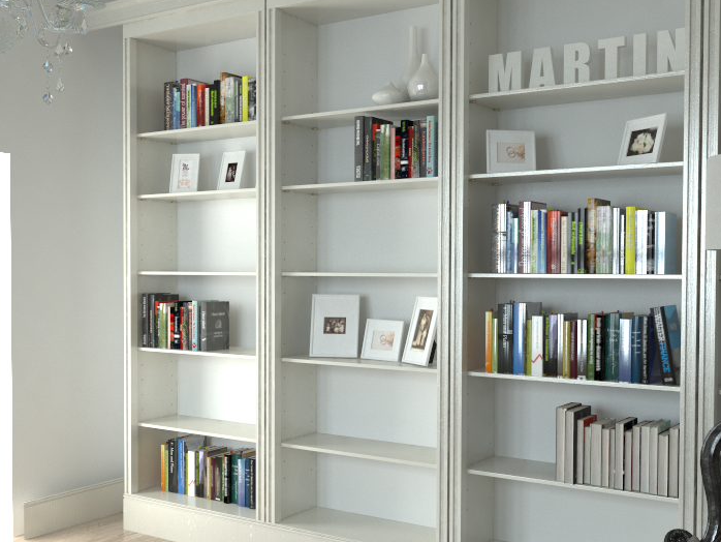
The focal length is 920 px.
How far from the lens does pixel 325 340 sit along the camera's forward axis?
4.38 m

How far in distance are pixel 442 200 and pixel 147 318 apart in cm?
189

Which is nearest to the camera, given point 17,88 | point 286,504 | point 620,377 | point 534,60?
point 620,377

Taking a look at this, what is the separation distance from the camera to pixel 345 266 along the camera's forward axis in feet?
14.9

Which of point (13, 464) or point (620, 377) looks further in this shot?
point (13, 464)

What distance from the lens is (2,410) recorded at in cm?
473

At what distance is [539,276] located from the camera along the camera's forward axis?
12.0ft

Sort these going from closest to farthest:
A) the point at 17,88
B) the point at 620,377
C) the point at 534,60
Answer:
1. the point at 620,377
2. the point at 534,60
3. the point at 17,88

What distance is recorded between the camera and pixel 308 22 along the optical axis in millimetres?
4568

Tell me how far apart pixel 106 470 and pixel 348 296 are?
1933mm

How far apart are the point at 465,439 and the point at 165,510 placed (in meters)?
1.77

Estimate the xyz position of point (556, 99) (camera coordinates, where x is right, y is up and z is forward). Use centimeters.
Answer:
(81, 71, 386)

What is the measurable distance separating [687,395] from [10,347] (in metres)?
3.28

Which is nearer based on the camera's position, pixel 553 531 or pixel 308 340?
pixel 553 531

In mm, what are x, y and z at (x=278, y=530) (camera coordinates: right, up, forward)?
(-389, -1227, 4300)

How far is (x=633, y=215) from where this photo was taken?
3510 mm

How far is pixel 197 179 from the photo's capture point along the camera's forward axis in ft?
16.0

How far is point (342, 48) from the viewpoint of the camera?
4.56m

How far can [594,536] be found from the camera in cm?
388

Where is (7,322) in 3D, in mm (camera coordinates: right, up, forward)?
(-1843, -267, 4695)

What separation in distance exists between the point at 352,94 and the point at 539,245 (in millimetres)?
1354

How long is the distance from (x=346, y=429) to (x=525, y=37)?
203 centimetres

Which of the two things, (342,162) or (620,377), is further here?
(342,162)
